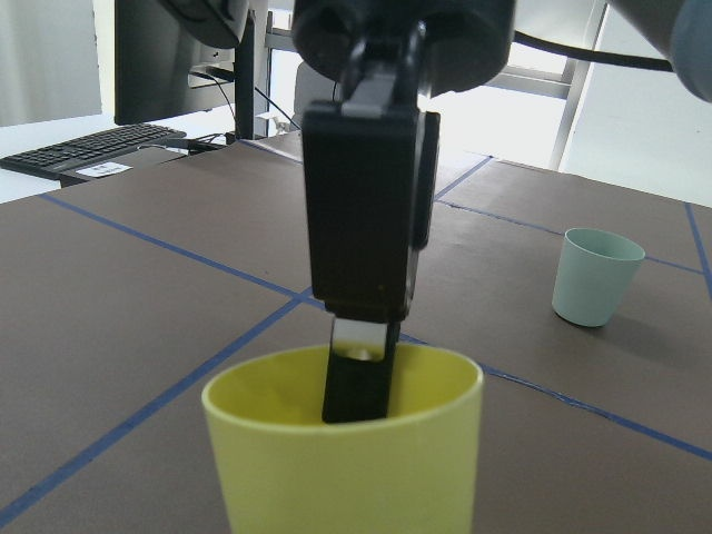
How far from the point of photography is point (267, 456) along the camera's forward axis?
107 mm

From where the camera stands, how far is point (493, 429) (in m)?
0.382

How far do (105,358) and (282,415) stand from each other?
0.996 ft

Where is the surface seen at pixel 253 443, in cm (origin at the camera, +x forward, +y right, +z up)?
(10.8, -2.2, -3.7)

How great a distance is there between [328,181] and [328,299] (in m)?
0.031

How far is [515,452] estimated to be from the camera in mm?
365

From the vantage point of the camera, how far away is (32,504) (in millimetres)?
283

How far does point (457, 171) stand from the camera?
1.002 m

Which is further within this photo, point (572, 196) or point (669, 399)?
point (572, 196)

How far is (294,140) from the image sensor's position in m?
1.049

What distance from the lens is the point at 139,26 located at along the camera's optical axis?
32.37 inches

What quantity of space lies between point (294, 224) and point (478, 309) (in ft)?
0.888

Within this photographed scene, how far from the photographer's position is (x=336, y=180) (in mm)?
111

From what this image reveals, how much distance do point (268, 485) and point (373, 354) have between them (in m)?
0.044

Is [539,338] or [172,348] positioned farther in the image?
[539,338]

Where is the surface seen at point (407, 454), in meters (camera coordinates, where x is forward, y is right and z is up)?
(0.107, 0.011, -0.038)

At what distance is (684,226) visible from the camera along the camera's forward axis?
0.876 meters

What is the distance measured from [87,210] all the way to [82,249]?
10.6 cm

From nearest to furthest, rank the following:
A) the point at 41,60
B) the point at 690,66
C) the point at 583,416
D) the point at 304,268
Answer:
the point at 690,66 < the point at 583,416 < the point at 304,268 < the point at 41,60

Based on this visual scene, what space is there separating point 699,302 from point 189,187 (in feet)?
2.250

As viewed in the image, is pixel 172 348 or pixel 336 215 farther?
pixel 172 348

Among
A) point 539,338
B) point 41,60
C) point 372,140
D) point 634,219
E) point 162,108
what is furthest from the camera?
point 41,60

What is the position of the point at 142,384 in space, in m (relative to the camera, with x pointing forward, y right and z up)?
(0.378, -0.156, -0.084)
